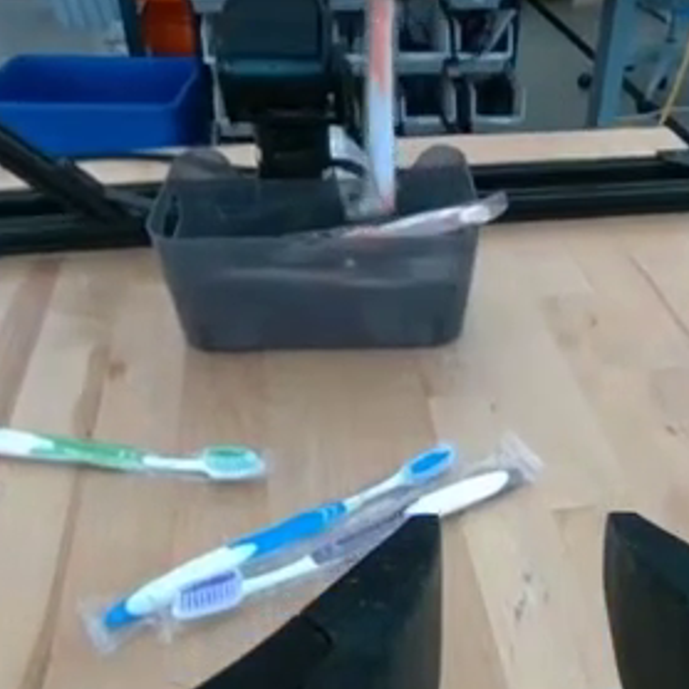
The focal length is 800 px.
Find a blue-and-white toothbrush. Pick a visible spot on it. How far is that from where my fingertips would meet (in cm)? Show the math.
Where the fingertips would meet: at (520, 544), depth ≈ 10.9 cm
Blue-and-white toothbrush: at (430, 464), depth ≈ 42.3 cm
Forward = object depth - fingertip depth = 42.3 - 10.9 = 31.4 cm
Right of the fingertips ≈ -1.7 cm
Down from the fingertips ≈ 1.1 cm
Straight-line distance = sqrt(forward^2 + right^2 + down^2) = sqrt(31.4^2 + (-1.7)^2 + 1.1^2) = 31.5 cm
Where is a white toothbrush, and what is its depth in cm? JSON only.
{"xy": [216, 593], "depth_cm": 35.7}
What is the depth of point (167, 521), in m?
0.391
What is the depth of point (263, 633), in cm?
34.4
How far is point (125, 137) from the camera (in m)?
2.014
